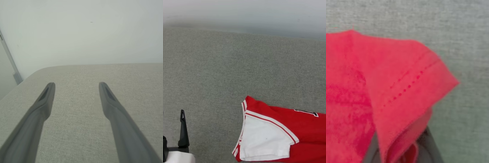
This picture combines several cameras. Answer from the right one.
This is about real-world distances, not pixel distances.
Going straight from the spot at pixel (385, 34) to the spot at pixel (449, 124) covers 2.9 in.
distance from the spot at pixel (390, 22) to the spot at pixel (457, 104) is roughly 2.8 in
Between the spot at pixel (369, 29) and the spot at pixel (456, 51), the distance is 2.4 in.
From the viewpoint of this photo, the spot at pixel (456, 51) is 4.9 in away.
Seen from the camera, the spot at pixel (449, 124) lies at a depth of 4.7 in.
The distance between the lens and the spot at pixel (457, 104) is 4.8 in.
